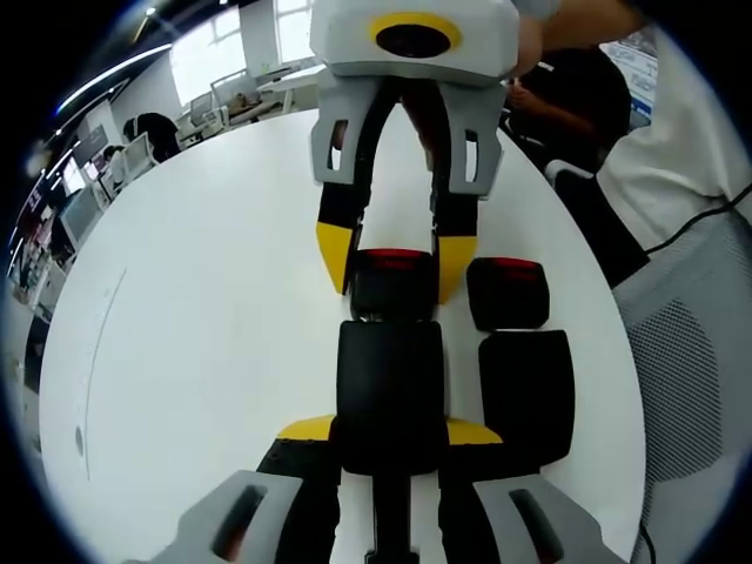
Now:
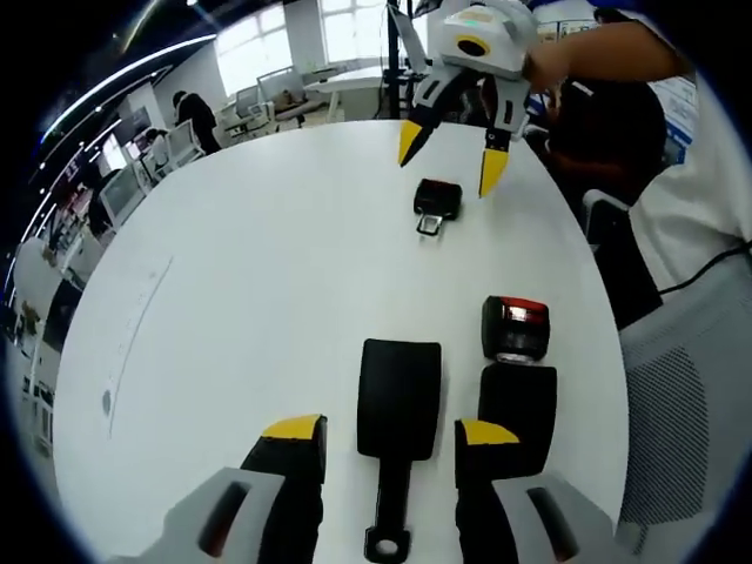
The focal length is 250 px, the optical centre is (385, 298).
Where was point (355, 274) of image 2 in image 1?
[314, 255]
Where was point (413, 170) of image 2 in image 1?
hidden
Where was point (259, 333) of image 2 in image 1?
[212, 336]
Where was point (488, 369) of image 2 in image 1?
[485, 342]
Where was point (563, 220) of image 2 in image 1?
[537, 181]
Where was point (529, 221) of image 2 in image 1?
[501, 183]
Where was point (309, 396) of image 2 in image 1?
[274, 404]
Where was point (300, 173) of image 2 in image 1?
[252, 164]
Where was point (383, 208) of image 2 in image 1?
hidden
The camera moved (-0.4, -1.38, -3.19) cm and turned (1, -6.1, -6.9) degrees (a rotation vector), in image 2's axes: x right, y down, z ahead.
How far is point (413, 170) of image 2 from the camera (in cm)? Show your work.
In image 1: hidden, so can't triangulate
Depth ≈ 32.0 cm
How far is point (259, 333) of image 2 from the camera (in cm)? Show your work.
In image 1: (212, 336)
Lens distortion: too large to triangulate
Depth ≈ 19.5 cm
